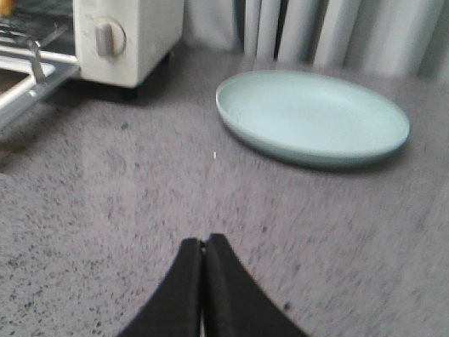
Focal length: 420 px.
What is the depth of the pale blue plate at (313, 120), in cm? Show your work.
Actual size ≈ 19.5 cm
Edges: (216, 99), (405, 140)
Size in pixels = sqrt((405 - 216)^2 + (140 - 99)^2) = 193 px
Depth = focal length * actual size / size in pixels = 420 * 19.5 / 193 = 42.4 cm
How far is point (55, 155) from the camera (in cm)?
36.7
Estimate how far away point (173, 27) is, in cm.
56.2
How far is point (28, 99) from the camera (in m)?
0.378
